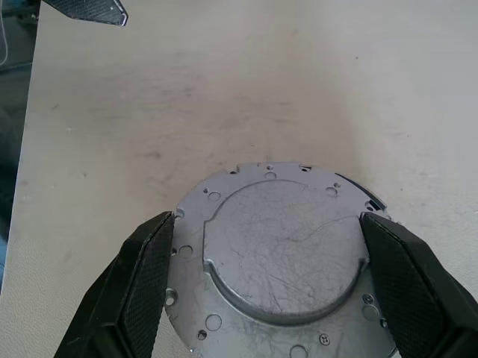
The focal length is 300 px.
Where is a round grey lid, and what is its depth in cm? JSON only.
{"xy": [269, 280], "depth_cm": 8.7}
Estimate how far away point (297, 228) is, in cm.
9.9
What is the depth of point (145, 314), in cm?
7.2
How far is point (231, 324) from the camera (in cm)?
8.3
